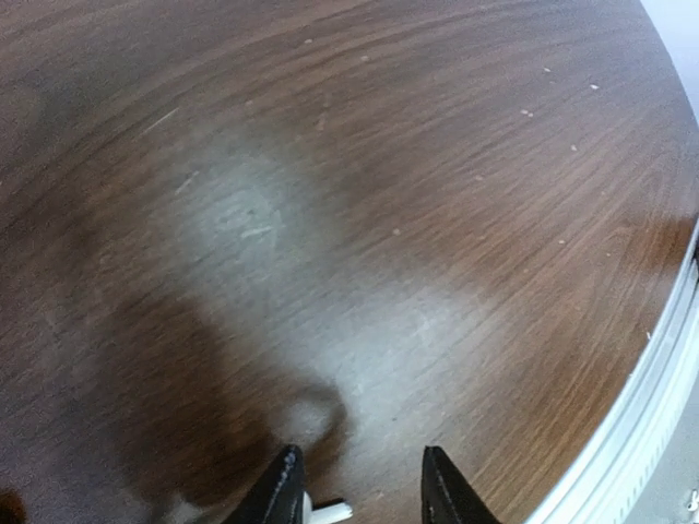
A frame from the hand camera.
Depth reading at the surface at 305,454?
Maybe 0.109 m.

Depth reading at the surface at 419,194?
Maybe 0.131 m.

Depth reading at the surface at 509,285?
Maybe 0.148 m.

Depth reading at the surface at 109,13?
Maybe 0.087 m.

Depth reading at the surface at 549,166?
Maybe 0.166 m.

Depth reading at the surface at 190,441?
Maybe 0.095 m.

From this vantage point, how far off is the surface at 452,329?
0.134 m or so.

